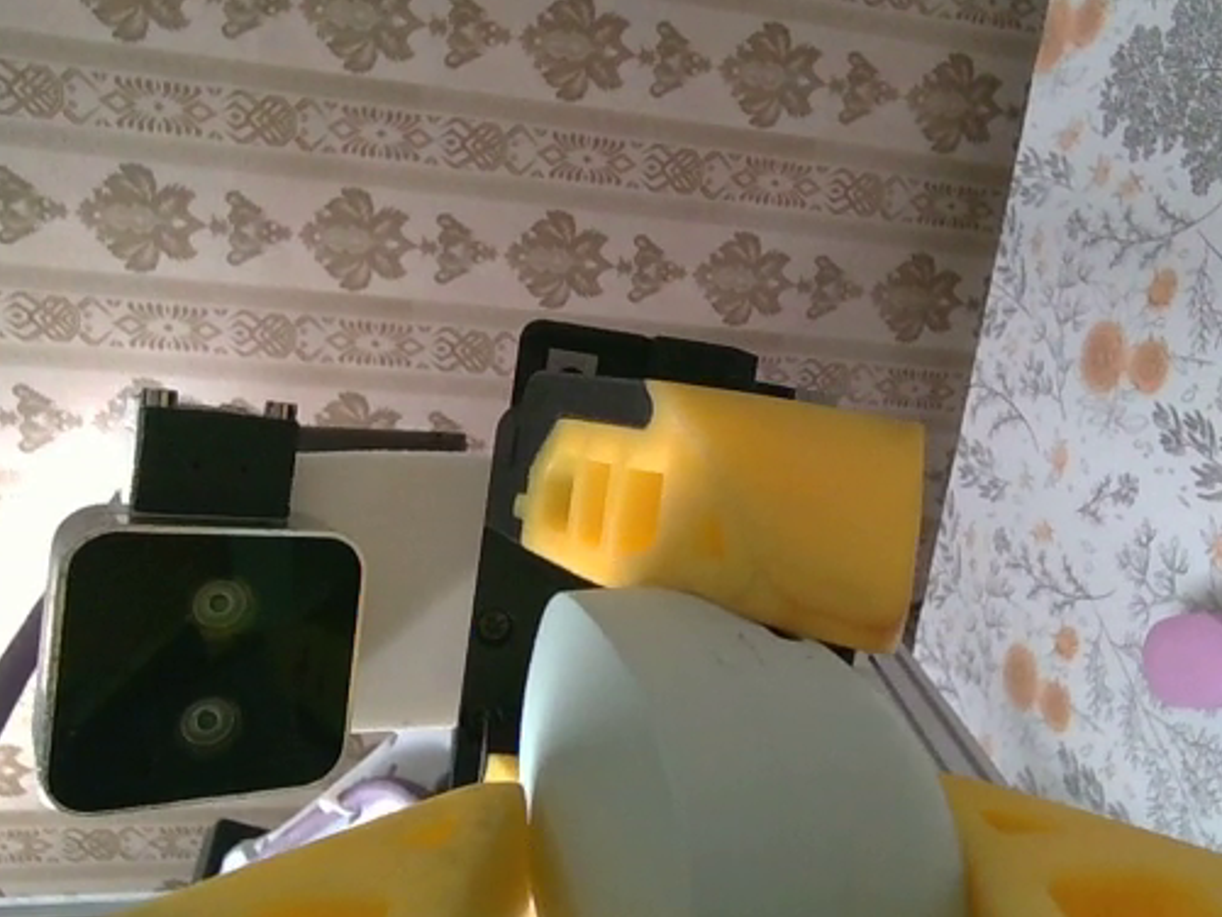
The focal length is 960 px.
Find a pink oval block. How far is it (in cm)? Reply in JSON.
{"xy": [1206, 659], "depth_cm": 40.4}
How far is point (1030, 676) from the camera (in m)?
0.577
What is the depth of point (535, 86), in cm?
63.5
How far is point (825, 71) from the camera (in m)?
0.664
